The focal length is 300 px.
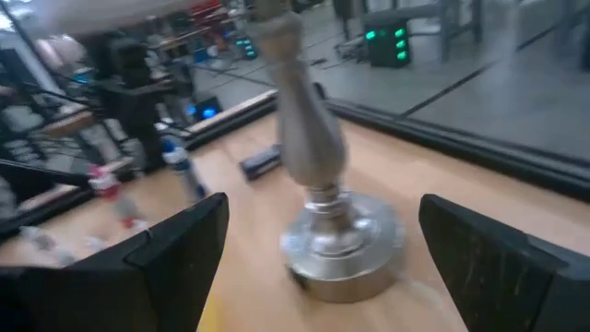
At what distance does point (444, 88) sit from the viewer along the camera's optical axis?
219.3 centimetres

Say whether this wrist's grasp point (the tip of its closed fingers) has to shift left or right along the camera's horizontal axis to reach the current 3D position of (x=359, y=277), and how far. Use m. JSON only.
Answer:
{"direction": "right", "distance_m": 0.045}

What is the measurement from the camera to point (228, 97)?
113.24 inches

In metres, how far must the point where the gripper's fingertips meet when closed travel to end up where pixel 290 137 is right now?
0.145

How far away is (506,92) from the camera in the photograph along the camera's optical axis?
6.233 ft

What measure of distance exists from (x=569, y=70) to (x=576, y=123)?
724 millimetres

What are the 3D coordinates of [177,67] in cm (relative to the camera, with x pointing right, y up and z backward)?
(-21.3, 17.8, -53.2)

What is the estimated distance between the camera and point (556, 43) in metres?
2.265

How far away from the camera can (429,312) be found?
244 millimetres

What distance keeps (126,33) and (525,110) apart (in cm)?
198.7

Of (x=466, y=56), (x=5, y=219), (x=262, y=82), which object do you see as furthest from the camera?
(x=262, y=82)

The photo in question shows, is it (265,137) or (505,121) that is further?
(505,121)

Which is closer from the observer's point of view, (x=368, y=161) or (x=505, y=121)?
(x=368, y=161)

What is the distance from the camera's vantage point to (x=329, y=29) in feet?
12.624

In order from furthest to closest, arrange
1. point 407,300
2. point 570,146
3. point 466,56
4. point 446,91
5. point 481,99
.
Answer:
1. point 466,56
2. point 446,91
3. point 481,99
4. point 570,146
5. point 407,300

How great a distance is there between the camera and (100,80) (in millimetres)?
477

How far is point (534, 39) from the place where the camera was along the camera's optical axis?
2437mm

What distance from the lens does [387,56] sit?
287.3 centimetres

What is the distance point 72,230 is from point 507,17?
390.5 centimetres

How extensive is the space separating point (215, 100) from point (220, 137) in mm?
1964

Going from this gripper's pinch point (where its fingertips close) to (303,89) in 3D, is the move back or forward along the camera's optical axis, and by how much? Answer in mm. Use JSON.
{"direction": "forward", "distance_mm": 127}

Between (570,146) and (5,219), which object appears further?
(570,146)

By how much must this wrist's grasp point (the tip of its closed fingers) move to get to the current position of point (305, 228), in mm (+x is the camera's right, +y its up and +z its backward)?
(0, -46, -203)

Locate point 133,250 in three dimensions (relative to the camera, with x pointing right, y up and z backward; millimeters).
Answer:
(-36, -18, -65)

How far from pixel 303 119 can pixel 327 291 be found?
15.5cm

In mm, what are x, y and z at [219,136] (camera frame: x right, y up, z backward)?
(-189, 77, -742)

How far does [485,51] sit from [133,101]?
9.696 feet
